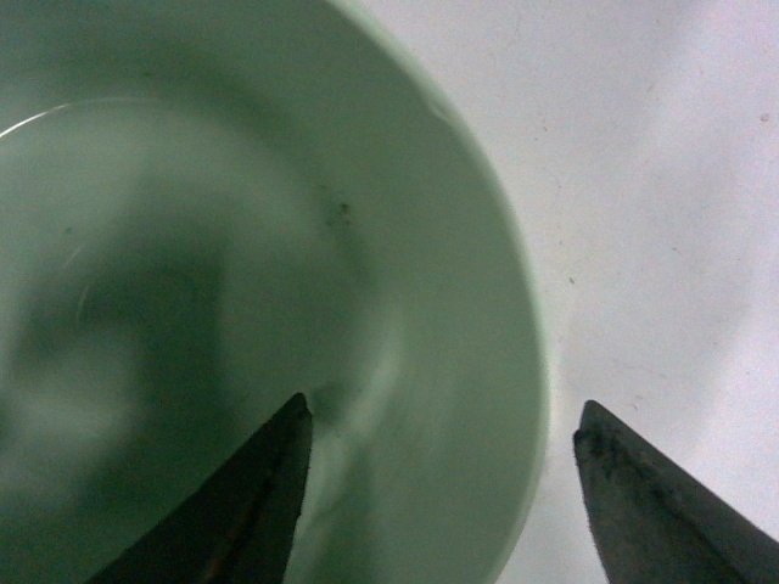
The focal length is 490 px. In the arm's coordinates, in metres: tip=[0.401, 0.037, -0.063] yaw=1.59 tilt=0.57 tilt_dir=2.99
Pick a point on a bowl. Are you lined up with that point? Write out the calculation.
Bowl: at (242, 242)
Where the gripper would land: (441, 411)
Gap right in the picture ≈ -0.043 m
Gap up in the picture ≈ 0.035 m
Picture right, in the arm's axes = (cos(yaw), sin(yaw)) = (cos(1.59), sin(1.59)) = (-0.019, 1.000)
Picture up, in the arm's axes = (-sin(yaw), cos(yaw)) = (-1.000, -0.019)
Move = gap right × picture right + gap up × picture up = -0.043 × (-0.019, 1.000) + 0.035 × (-1.000, -0.019) = (-0.034, -0.044) m
Goal = tip + move = (0.401, 0.037) + (-0.034, -0.044) = (0.367, -0.007) m
Length of the move = √((-0.034)² + (-0.044)²) = 0.056 m
Lined up (within 0.02 m)? 0.056 ≥ 0.02, so no
